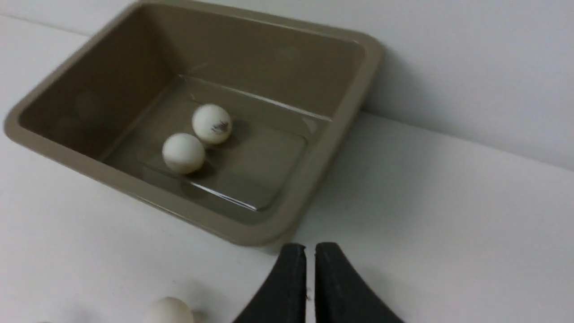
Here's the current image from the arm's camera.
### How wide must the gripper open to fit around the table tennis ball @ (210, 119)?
~4.1 centimeters.

